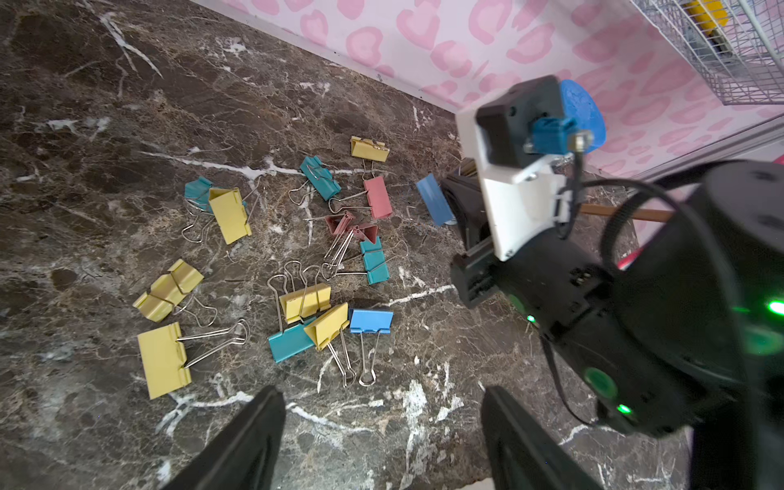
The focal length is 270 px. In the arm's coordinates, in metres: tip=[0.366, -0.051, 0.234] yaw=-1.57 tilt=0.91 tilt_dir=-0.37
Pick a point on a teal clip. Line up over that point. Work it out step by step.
Teal clip: pixel (290, 342)
Going straight down, the gripper lands at: (293, 369)
Error right in the picture ≈ -0.007 m
Error up in the picture ≈ 0.024 m
Picture right, in the arm's axes = (cos(yaw), sin(yaw)) = (cos(-1.57), sin(-1.57)) = (0.001, -1.000)
Picture up, in the arm's axes = (-sin(yaw), cos(yaw)) = (1.000, 0.001)
Move = error right × picture right + error up × picture up = -0.007 × (0.001, -1.000) + 0.024 × (1.000, 0.001) = (0.024, 0.007) m
Target = tip + move = (0.366, -0.051) + (0.024, 0.007) = (0.390, -0.044) m
Length of the move = √(0.024² + 0.007²) = 0.025 m
Lined up to begin with (within 0.02 m)? 0.025 ≥ 0.02, so no
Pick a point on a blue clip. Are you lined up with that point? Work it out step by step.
Blue clip: pixel (317, 172)
Going straight down, the gripper lands at: (293, 369)
Error right in the picture ≈ 0.002 m
Error up in the picture ≈ 0.208 m
Picture right, in the arm's axes = (cos(yaw), sin(yaw)) = (cos(-1.57), sin(-1.57)) = (0.001, -1.000)
Picture up, in the arm's axes = (-sin(yaw), cos(yaw)) = (1.000, 0.001)
Move = error right × picture right + error up × picture up = 0.002 × (0.001, -1.000) + 0.208 × (1.000, 0.001) = (0.208, -0.002) m
Target = tip + move = (0.366, -0.051) + (0.208, -0.002) = (0.574, -0.053) m
Length of the move = √(0.208² + (-0.002)²) = 0.208 m
Lined up (within 0.02 m)? 0.208 ≥ 0.02, so no
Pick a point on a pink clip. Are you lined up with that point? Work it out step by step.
Pink clip: pixel (379, 203)
Going straight down, the gripper lands at: (293, 369)
Error right in the picture ≈ 0.087 m
Error up in the picture ≈ 0.188 m
Picture right, in the arm's axes = (cos(yaw), sin(yaw)) = (cos(-1.57), sin(-1.57)) = (0.001, -1.000)
Picture up, in the arm's axes = (-sin(yaw), cos(yaw)) = (1.000, 0.001)
Move = error right × picture right + error up × picture up = 0.087 × (0.001, -1.000) + 0.188 × (1.000, 0.001) = (0.188, -0.087) m
Target = tip + move = (0.366, -0.051) + (0.188, -0.087) = (0.554, -0.138) m
Length of the move = √(0.188² + (-0.087)²) = 0.207 m
Lined up (within 0.02 m)? 0.207 ≥ 0.02, so no
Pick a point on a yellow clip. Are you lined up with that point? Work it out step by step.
Yellow clip: pixel (227, 206)
Going straight down, the gripper lands at: (293, 369)
Error right in the picture ≈ -0.081 m
Error up in the picture ≈ 0.135 m
Picture right, in the arm's axes = (cos(yaw), sin(yaw)) = (cos(-1.57), sin(-1.57)) = (0.001, -1.000)
Picture up, in the arm's axes = (-sin(yaw), cos(yaw)) = (1.000, 0.001)
Move = error right × picture right + error up × picture up = -0.081 × (0.001, -1.000) + 0.135 × (1.000, 0.001) = (0.135, 0.081) m
Target = tip + move = (0.366, -0.051) + (0.135, 0.081) = (0.501, 0.030) m
Length of the move = √(0.135² + 0.081²) = 0.157 m
Lined up (within 0.02 m)? 0.157 ≥ 0.02, so no
